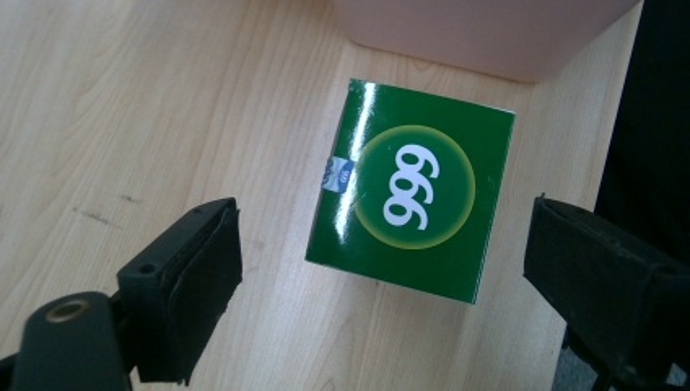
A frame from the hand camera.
width of the green packet (centimeters):
7.2
